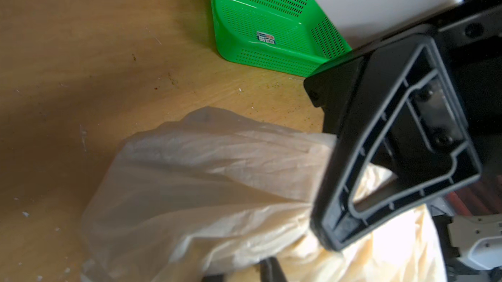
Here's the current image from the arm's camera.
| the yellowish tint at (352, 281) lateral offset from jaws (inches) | 1.8 to the right |
